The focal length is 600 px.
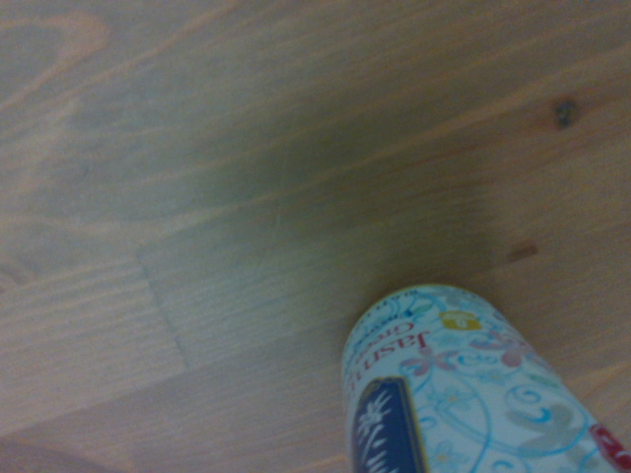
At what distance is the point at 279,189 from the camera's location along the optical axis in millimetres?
184

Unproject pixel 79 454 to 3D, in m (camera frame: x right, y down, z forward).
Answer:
(-0.080, 0.076, 0.204)

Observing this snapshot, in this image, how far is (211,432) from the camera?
20.4 centimetres

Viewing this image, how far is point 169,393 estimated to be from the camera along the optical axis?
0.656ft

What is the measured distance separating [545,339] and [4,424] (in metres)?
0.182

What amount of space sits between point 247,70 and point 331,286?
0.235 ft

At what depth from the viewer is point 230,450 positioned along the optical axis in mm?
206

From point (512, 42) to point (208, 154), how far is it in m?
0.095

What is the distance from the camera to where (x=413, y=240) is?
18.9cm

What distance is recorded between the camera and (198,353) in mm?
197

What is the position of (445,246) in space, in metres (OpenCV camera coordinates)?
(0.041, 0.005, 0.190)

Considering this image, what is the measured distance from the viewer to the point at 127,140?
18.0 centimetres

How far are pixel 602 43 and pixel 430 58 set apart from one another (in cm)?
5.0

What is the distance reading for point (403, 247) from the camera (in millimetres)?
190

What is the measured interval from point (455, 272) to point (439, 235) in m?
0.014

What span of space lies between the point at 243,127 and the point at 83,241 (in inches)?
2.41

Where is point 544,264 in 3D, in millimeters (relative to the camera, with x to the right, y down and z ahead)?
(73, 11, 192)

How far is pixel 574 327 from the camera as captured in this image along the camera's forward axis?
0.199 metres
